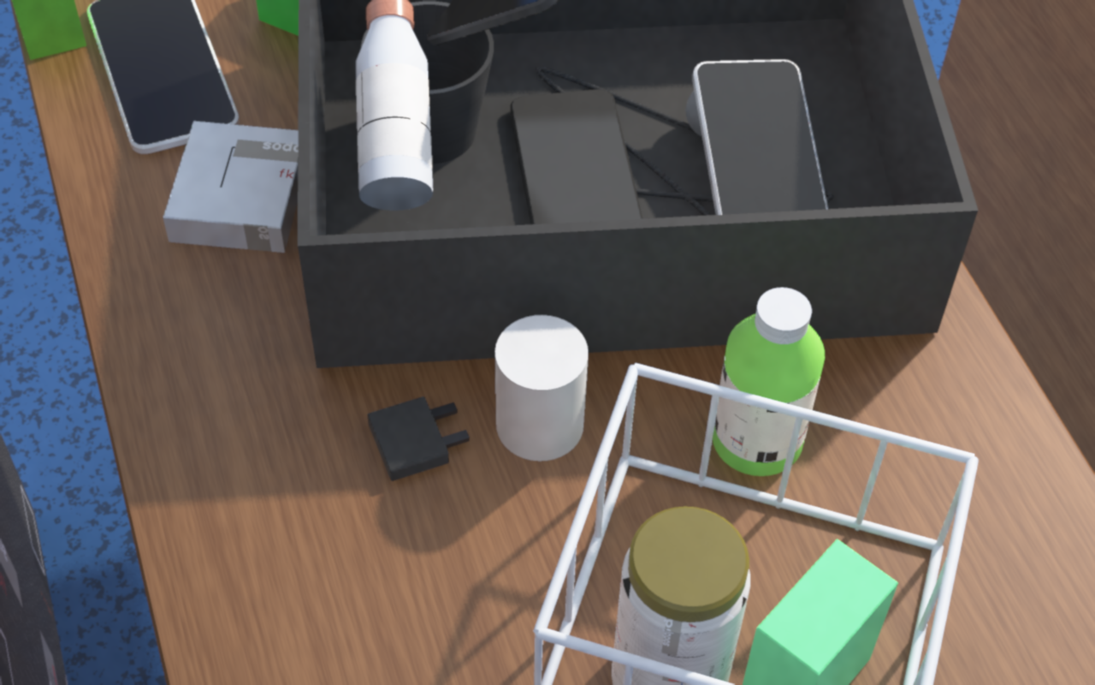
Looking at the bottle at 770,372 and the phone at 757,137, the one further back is the phone.
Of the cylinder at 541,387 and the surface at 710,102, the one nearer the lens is the cylinder at 541,387.
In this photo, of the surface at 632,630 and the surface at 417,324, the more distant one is the surface at 417,324.
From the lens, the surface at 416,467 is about 1035 mm away.
